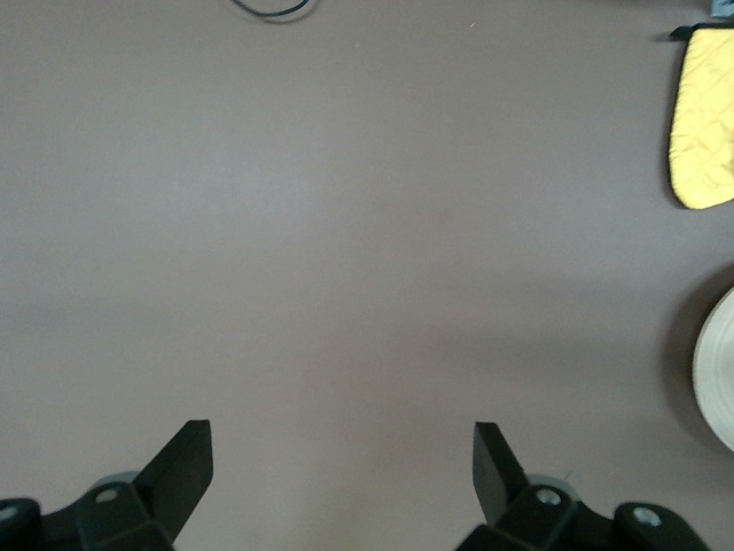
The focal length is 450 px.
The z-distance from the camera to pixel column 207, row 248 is 634 millimeters.
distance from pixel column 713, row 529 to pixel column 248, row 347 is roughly 734 millimeters
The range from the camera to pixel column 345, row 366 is 645 millimeters.
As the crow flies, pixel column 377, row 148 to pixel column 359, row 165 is 34 millimeters.
